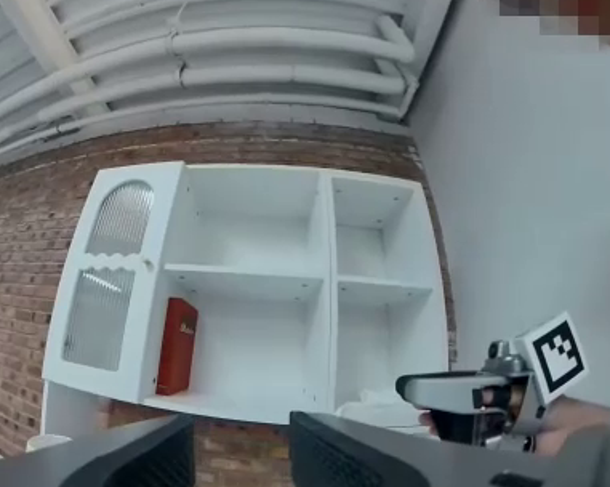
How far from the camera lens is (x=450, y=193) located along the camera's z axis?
108.1 centimetres

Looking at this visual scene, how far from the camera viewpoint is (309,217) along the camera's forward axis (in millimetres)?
851

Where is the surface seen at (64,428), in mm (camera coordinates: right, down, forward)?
(-625, 467, 308)

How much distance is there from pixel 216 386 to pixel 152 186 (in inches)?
24.61

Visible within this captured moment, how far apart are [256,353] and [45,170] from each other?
5.624 feet

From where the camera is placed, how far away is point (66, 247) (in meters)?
0.791

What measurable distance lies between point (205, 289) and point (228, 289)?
7.1 cm

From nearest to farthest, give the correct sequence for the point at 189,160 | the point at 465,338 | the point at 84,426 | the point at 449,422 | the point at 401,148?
the point at 449,422, the point at 84,426, the point at 465,338, the point at 189,160, the point at 401,148

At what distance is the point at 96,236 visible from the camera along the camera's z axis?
0.512m

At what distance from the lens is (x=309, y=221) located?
2.802ft

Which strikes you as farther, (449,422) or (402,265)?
(402,265)

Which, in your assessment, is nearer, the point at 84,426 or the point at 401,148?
the point at 84,426

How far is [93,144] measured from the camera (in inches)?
44.04

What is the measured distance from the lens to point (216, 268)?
53.0 cm

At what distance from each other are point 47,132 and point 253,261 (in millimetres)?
1555

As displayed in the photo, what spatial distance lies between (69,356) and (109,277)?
0.226 meters

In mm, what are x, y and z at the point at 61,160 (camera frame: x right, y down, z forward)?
(-1430, -626, 1043)

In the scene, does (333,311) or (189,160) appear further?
(189,160)

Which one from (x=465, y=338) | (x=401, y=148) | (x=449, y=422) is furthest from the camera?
(x=401, y=148)

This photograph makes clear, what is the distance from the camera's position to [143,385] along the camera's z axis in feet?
1.232

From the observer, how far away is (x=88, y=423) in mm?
402

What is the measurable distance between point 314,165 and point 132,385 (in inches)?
44.40

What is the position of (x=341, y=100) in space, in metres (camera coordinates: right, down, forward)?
(0.200, -0.706, 1.187)
